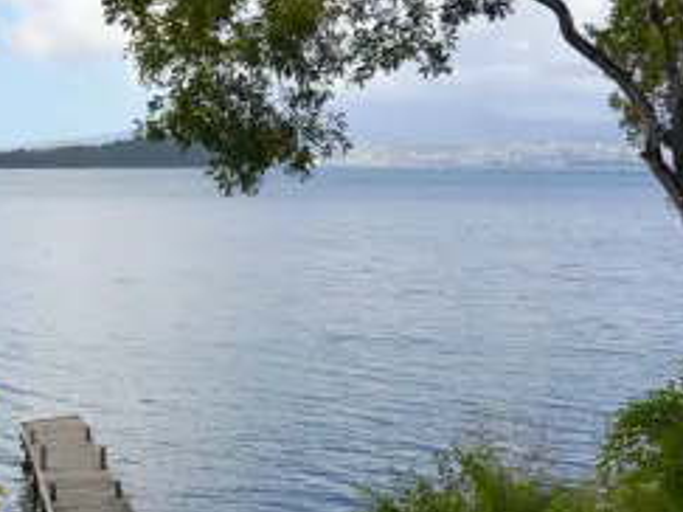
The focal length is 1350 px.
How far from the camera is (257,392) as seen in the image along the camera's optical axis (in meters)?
31.9

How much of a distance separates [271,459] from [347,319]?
21.4 metres

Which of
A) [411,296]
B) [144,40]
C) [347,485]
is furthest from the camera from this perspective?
[411,296]

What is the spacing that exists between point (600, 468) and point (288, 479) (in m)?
12.2

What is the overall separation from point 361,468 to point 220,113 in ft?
42.9

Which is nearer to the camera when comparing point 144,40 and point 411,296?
point 144,40

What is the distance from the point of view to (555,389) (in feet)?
103

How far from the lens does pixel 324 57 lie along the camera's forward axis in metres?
12.0

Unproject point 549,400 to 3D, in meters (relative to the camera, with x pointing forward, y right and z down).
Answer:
(29.98, 4.55, 3.18)

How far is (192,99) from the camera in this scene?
11415 millimetres

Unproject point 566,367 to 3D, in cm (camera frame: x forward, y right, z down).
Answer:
(3472, 569, 282)

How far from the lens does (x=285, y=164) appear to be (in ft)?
38.8

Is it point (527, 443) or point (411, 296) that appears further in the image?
point (411, 296)

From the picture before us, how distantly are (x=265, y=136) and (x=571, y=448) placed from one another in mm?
14453

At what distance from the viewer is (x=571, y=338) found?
132 ft

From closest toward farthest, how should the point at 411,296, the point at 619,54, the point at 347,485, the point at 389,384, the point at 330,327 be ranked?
the point at 619,54, the point at 347,485, the point at 389,384, the point at 330,327, the point at 411,296

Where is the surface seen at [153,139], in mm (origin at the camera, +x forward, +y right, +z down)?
(11594, -1628, -1008)

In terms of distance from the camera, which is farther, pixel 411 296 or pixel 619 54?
pixel 411 296

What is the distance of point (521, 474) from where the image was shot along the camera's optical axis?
1501 centimetres

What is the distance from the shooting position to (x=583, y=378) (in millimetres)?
32976

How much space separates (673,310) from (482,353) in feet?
41.6

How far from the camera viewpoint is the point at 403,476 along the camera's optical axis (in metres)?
20.3

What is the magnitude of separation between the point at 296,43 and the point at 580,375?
76.2ft
